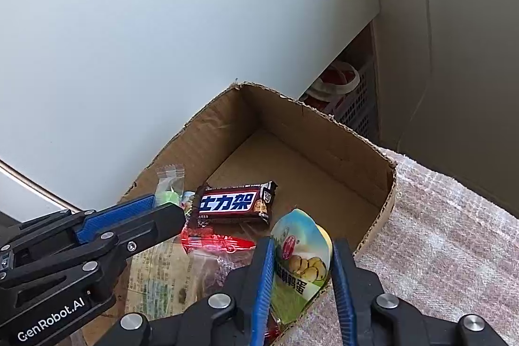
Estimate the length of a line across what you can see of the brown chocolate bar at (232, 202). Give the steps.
Actual size ≈ 2.9 cm
Endpoints: (232, 186), (234, 222)
Size in pixels = sqrt((234 - 232)^2 + (222 - 186)^2) = 36 px
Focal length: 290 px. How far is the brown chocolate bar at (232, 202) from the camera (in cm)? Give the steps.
Depth = focal length * actual size / size in pixels = 290 * 2.9 / 36 = 23.4 cm
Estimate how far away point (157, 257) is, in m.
0.196
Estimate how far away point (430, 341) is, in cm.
6.2
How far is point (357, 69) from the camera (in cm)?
64.7
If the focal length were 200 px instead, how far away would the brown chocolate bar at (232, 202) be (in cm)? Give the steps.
Depth = focal length * actual size / size in pixels = 200 * 2.9 / 36 = 16.1 cm
